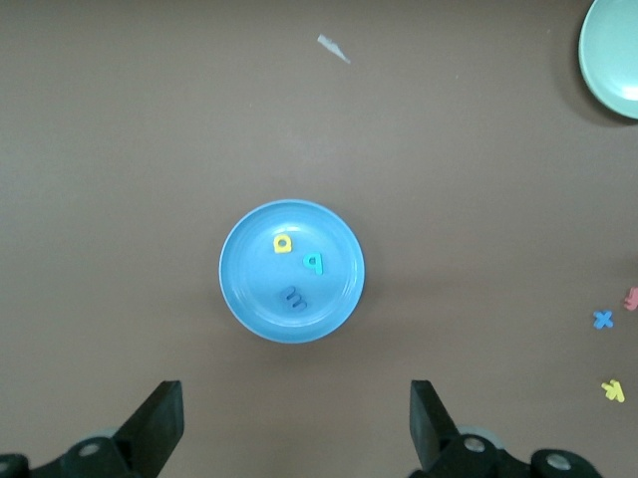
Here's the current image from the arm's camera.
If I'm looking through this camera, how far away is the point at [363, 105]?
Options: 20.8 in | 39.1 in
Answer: 20.8 in
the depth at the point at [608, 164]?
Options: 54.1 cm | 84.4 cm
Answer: 54.1 cm
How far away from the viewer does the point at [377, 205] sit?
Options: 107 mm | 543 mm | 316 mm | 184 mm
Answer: 543 mm
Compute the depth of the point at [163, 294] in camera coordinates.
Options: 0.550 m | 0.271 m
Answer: 0.550 m
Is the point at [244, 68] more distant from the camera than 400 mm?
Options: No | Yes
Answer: Yes
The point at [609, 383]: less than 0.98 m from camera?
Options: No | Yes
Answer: Yes
